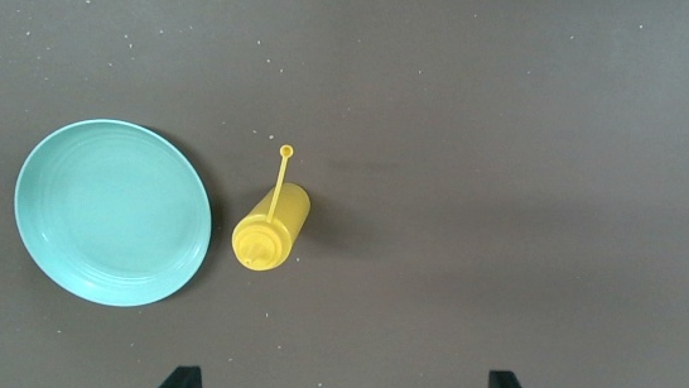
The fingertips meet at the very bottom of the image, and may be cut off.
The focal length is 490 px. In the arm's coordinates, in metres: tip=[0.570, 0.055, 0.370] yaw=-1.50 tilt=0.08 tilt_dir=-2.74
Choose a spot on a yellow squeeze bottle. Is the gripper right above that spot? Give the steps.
Yellow squeeze bottle: at (270, 230)
Where the gripper would land: (359, 192)
Error right in the picture ~ -0.070 m
Error up in the picture ~ -0.005 m
Picture right, in the arm's axes = (cos(yaw), sin(yaw)) = (cos(-1.50), sin(-1.50)) = (0.071, -0.997)
Picture up, in the arm's axes = (-sin(yaw), cos(yaw)) = (0.997, 0.071)
Move = error right * picture right + error up * picture up = -0.070 * (0.071, -0.997) + (-0.005) * (0.997, 0.071) = (-0.010, 0.069) m
New position = tip + move = (0.570, 0.055) + (-0.010, 0.069) = (0.560, 0.124) m
Length of the move = sqrt((-0.010)**2 + 0.069**2) = 0.070 m
Lined up (within 0.02 m)? 0.070 >= 0.02, so no
